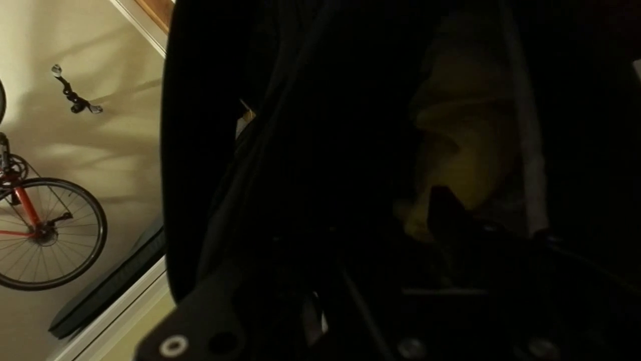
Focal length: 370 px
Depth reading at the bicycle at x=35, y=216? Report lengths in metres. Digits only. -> 2.34
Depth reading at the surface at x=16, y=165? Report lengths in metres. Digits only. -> 2.32
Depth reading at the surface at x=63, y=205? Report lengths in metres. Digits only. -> 2.45
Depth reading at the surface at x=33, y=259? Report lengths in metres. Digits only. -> 2.37
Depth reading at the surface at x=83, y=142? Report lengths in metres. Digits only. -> 2.62
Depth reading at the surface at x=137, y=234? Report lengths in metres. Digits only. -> 2.85
